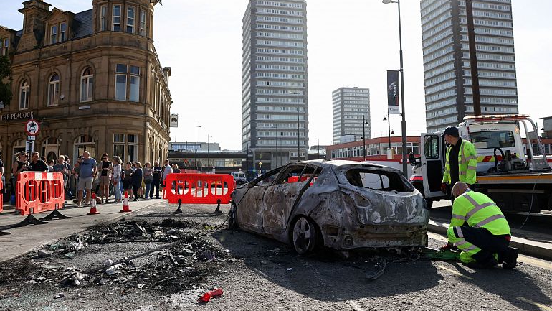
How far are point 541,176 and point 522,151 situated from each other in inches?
127

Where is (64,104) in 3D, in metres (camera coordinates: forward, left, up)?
(23.85, 14.48, 3.47)

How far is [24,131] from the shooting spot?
85.6ft

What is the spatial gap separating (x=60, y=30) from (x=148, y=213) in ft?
72.6

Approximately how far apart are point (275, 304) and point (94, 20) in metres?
25.7

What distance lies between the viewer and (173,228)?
7.28 meters

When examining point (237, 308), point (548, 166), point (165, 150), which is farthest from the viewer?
point (165, 150)

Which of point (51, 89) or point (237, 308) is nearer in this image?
point (237, 308)

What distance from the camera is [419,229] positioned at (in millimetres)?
4849

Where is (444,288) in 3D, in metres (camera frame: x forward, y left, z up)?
(3.72, -1.78, -1.40)

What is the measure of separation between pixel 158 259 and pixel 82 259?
1.05 metres

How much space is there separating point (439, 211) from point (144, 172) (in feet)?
41.9

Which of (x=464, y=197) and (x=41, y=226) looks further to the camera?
(x=41, y=226)

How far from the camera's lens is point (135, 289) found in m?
3.50

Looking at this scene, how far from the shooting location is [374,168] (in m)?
5.23

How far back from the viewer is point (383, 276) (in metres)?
4.12

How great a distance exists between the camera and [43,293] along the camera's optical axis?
3413mm

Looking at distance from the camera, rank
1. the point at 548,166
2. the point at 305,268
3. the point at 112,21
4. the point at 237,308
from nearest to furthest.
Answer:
the point at 237,308
the point at 305,268
the point at 548,166
the point at 112,21

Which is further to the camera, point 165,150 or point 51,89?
point 165,150

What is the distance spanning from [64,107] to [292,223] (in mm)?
24064

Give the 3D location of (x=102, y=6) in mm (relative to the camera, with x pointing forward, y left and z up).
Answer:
(23272, 11553, 9947)

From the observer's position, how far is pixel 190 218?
353 inches

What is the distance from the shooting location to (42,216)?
9361mm
